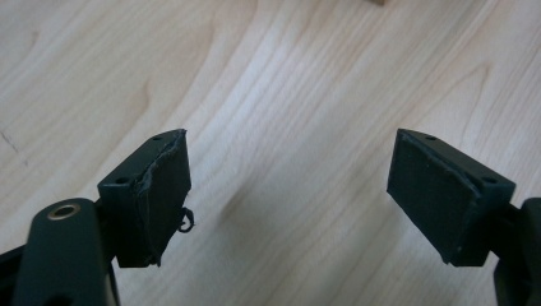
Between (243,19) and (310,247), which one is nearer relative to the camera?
(310,247)

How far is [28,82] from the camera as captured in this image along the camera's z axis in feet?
0.525

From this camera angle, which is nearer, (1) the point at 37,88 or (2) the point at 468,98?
(2) the point at 468,98

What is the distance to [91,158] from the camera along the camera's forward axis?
0.135 m

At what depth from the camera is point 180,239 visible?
0.115 metres

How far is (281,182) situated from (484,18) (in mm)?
126

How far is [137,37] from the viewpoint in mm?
161

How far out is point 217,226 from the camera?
11.4cm

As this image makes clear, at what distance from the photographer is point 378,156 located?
0.379 ft

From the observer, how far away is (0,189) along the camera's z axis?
0.136 m

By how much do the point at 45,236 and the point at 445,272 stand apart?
11.8cm

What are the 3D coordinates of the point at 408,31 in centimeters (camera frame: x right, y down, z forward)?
(6.8, -6.0, 13.6)

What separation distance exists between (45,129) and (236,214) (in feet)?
0.382

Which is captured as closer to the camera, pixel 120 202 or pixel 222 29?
pixel 120 202

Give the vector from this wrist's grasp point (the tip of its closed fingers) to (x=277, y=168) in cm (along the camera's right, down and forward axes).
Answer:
(-0.7, 0.5, 0.8)

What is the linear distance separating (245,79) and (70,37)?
0.120m

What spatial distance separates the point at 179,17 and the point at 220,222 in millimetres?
123

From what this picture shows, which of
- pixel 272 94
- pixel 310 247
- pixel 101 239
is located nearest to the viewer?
pixel 101 239

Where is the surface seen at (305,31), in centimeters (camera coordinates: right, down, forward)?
(1.8, -6.4, 14.5)

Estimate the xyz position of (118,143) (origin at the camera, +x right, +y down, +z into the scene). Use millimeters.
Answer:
(-75, -5, 136)

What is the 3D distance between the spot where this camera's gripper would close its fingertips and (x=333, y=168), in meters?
0.018

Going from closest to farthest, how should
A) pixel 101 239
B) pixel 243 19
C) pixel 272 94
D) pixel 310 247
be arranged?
pixel 101 239
pixel 310 247
pixel 272 94
pixel 243 19

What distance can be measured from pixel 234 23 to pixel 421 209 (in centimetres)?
13.4

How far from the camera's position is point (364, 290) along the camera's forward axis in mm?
99

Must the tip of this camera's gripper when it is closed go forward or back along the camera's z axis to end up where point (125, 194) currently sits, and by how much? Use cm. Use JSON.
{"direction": "back", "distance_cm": 4.9}

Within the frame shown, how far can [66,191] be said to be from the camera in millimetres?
130

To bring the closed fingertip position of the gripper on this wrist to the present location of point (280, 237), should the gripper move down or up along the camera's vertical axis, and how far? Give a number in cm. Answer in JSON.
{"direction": "down", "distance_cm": 3.1}
